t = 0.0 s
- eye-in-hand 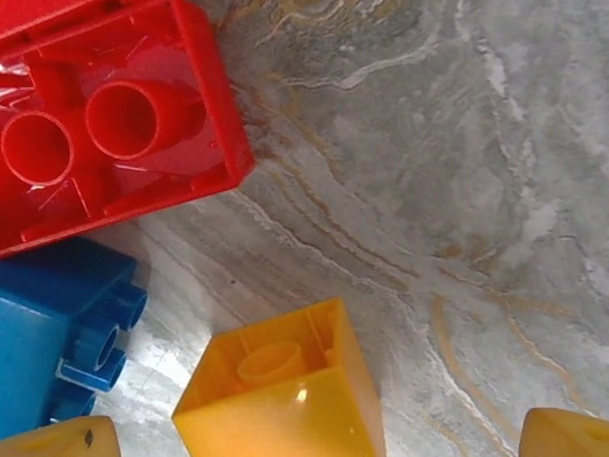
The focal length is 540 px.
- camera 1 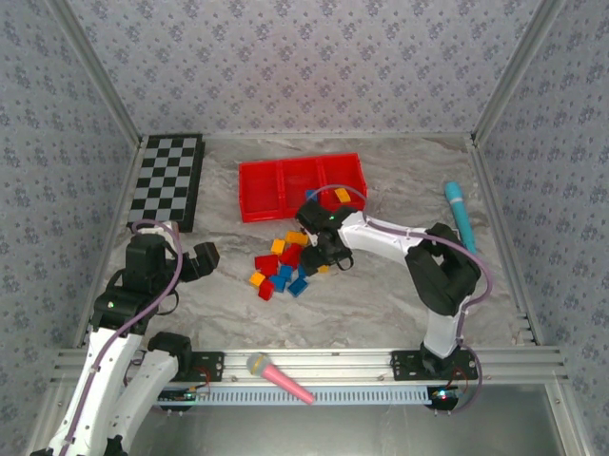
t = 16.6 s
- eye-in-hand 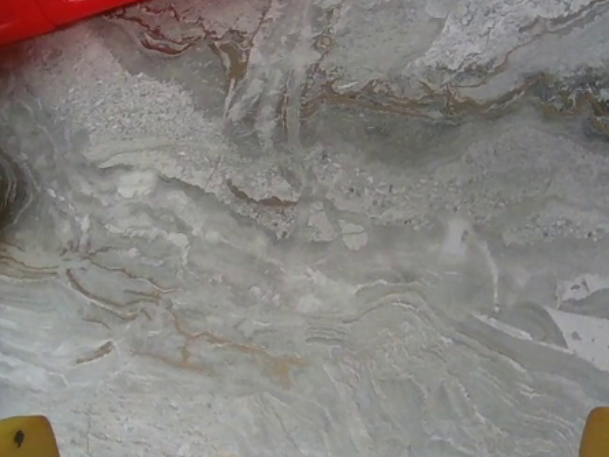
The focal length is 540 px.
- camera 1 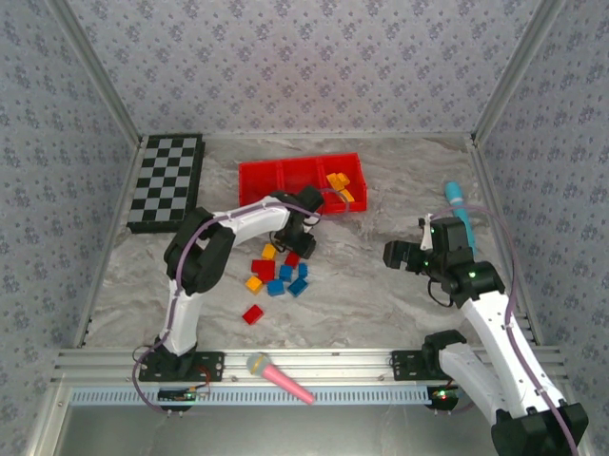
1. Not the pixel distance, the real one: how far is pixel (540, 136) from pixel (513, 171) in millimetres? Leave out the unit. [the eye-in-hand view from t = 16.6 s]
19
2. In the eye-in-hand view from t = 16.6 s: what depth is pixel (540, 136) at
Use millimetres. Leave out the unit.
234
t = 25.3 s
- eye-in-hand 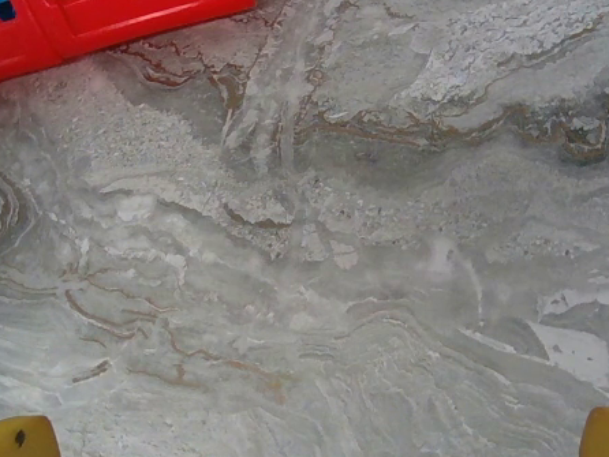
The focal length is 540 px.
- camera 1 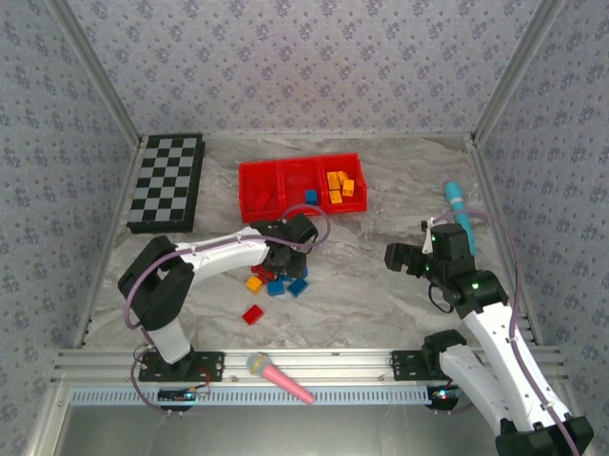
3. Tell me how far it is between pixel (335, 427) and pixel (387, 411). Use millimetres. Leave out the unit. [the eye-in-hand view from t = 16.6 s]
25
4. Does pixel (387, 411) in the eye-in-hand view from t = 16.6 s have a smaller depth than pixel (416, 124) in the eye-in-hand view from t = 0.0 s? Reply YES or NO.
NO
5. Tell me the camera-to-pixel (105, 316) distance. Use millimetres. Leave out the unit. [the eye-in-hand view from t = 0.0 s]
99
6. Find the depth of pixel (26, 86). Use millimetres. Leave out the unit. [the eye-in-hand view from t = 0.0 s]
100
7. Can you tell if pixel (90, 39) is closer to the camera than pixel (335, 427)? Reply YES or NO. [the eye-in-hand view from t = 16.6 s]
NO
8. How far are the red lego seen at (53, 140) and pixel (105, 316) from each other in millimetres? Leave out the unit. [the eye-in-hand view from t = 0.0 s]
33
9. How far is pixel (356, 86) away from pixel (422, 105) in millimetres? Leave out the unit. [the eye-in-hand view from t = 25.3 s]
37
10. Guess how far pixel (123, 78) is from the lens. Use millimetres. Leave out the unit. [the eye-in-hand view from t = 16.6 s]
309
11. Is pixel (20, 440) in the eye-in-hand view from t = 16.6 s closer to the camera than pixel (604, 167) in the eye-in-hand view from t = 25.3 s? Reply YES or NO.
YES
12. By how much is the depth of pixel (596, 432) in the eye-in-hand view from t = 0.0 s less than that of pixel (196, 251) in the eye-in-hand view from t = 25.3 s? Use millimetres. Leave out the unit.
208
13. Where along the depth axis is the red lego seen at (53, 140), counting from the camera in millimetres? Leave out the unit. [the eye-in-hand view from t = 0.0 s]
96
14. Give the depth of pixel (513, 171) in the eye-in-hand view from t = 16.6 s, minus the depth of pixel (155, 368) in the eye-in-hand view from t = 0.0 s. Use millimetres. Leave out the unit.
109
